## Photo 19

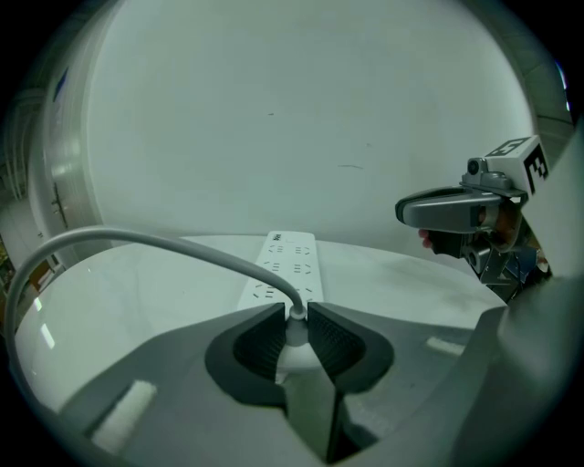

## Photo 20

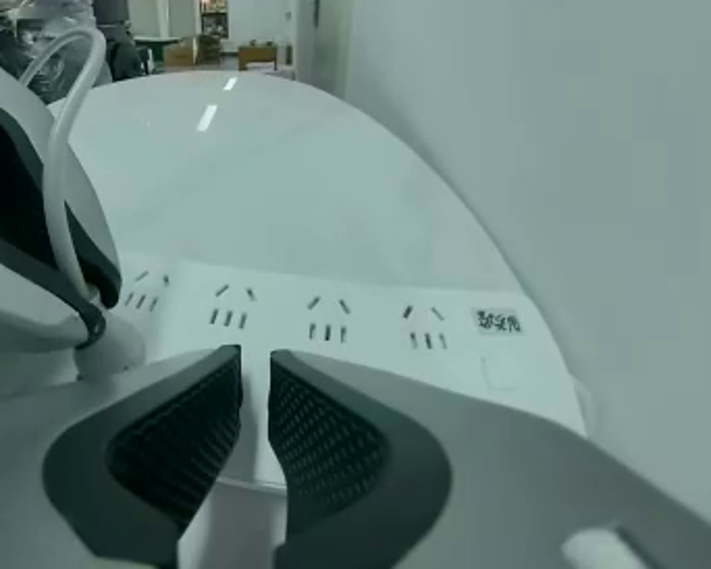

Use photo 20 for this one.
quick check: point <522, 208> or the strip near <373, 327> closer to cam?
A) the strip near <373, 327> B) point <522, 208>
A) the strip near <373, 327>
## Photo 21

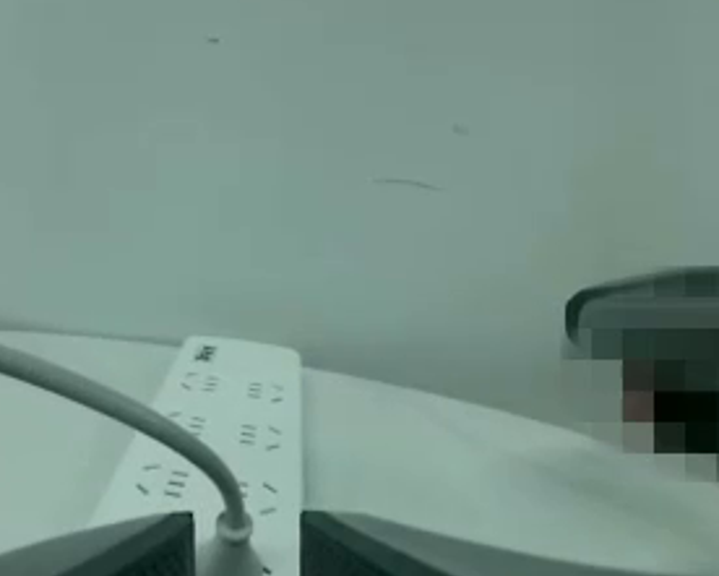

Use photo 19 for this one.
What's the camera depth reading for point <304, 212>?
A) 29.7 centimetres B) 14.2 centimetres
A) 29.7 centimetres
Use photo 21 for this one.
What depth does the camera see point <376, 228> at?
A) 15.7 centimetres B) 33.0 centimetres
B) 33.0 centimetres
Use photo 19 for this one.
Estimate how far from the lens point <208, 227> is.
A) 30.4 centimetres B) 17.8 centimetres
A) 30.4 centimetres
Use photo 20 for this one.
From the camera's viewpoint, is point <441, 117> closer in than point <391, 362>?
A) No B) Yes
A) No
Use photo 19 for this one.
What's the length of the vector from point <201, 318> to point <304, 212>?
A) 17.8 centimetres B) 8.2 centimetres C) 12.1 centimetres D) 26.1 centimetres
D) 26.1 centimetres
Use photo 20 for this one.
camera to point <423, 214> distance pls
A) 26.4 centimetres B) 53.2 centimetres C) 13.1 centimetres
A) 26.4 centimetres
